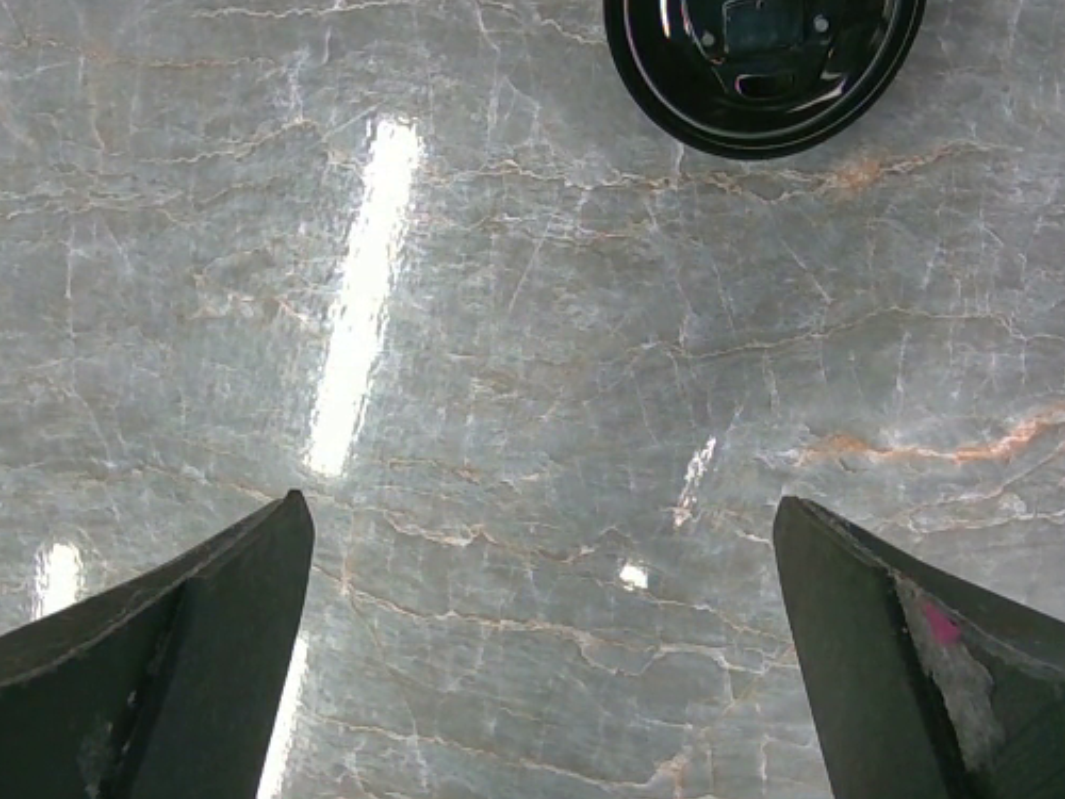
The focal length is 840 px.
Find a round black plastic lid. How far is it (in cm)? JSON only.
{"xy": [761, 7], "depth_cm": 24.8}
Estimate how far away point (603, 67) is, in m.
0.29
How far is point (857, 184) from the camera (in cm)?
29.0
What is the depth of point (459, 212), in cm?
31.8
